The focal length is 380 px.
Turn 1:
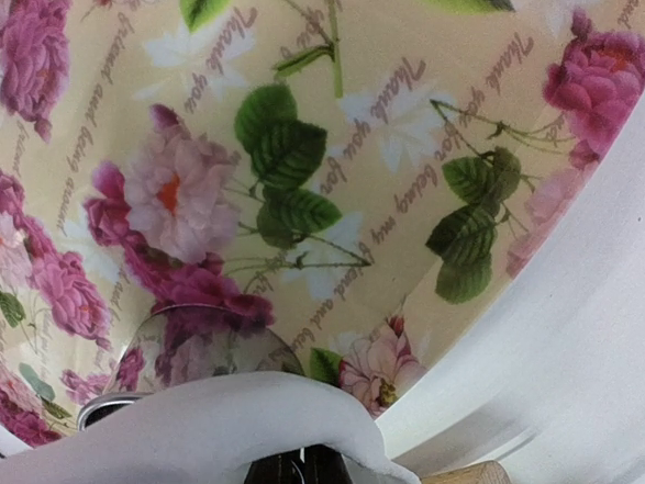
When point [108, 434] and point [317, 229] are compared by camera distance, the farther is point [317, 229].
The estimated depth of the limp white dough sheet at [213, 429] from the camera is 0.070 m.
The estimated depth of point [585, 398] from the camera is 0.112 m.
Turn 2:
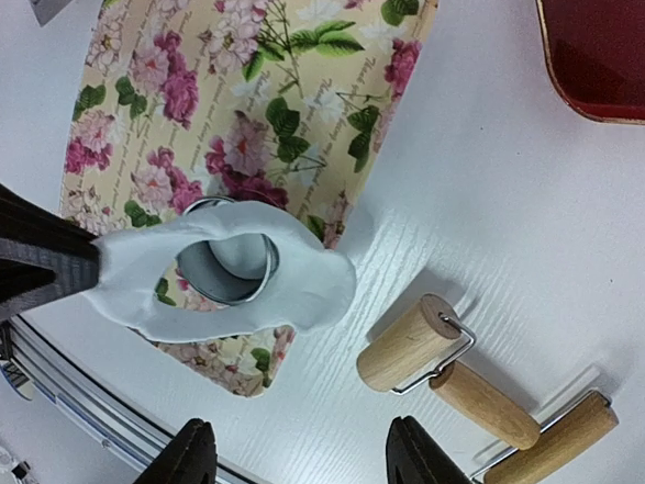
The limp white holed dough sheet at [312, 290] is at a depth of 0.181 m.
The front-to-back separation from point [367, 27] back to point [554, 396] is 0.031 m.
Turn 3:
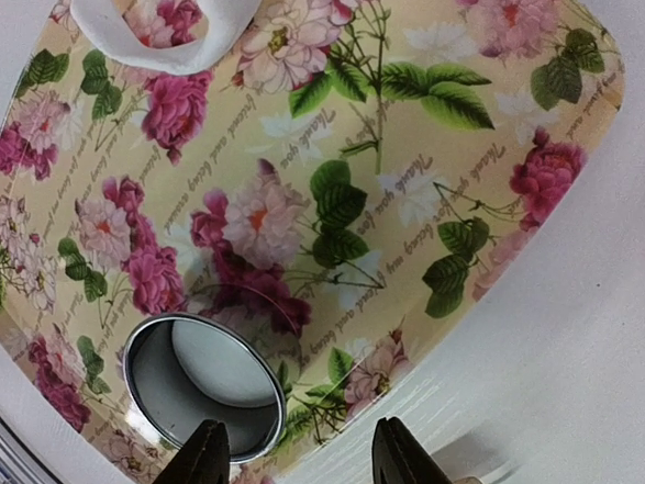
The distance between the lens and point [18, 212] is 0.159 m.
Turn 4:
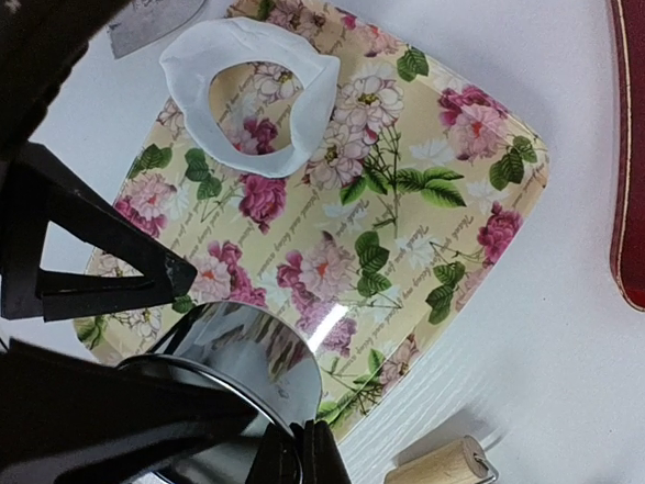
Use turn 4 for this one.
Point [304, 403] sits 0.095 m from the camera.
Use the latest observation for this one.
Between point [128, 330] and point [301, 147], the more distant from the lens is point [128, 330].
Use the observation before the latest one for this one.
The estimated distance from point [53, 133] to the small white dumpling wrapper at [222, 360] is 0.135 m.
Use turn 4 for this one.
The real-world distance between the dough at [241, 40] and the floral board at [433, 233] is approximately 0.159 m.
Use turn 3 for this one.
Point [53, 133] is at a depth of 0.145 m.
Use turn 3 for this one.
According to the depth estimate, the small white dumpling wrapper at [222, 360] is 0.145 m from the camera.
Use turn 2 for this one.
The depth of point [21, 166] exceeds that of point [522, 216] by 0.090 m.
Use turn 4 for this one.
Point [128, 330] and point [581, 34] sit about 0.374 m from each other.
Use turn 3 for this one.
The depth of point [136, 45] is 0.119 m.
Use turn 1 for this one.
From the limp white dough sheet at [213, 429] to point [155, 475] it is 0.017 m.
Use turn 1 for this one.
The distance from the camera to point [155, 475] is 0.063 m.
